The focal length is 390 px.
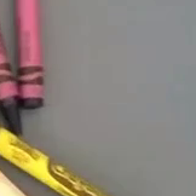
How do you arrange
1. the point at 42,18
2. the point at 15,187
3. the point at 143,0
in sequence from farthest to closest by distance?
the point at 143,0, the point at 42,18, the point at 15,187

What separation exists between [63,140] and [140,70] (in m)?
0.044

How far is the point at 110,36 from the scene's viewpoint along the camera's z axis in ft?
0.525

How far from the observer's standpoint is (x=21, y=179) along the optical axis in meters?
0.132

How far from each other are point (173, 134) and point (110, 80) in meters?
0.034

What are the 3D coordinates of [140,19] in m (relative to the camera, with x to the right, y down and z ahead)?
(0.016, -0.030, 0.168)

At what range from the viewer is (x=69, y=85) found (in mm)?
148

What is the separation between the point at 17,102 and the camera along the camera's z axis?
0.133 meters

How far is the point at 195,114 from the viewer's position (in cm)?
17.1

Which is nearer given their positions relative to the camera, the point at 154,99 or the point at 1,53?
the point at 1,53

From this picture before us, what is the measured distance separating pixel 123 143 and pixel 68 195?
0.032 metres

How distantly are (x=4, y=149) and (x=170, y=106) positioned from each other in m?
0.072

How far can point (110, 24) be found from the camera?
16.1cm

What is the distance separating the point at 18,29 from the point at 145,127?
6.2 centimetres

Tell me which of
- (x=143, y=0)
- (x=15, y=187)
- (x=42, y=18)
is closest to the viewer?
(x=15, y=187)

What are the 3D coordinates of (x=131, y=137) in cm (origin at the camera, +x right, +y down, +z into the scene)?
(1.2, 1.5, 15.6)

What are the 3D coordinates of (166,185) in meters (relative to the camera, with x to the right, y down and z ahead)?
(0.026, 0.034, 0.159)

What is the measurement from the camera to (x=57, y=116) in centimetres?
14.3

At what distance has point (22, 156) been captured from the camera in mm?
127

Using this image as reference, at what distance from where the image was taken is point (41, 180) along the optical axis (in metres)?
0.131

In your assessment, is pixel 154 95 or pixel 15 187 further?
pixel 154 95

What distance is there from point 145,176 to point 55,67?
0.178ft
